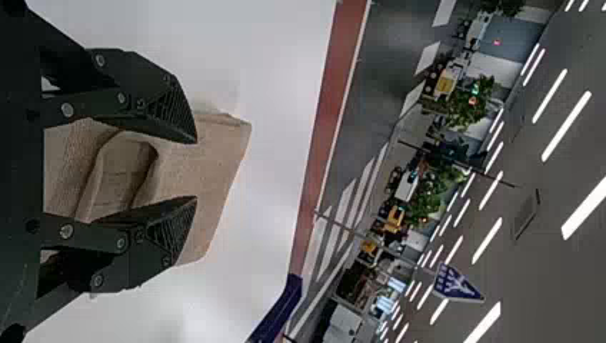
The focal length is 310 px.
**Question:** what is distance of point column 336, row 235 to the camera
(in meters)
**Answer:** ~5.544m

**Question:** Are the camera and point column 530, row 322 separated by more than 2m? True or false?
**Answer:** True

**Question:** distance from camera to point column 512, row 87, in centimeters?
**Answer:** ~986.5cm

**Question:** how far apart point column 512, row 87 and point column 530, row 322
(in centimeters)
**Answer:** ~871.9cm

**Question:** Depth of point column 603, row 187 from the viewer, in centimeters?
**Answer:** ~329.1cm

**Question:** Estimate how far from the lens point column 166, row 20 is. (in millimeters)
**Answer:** ~262mm

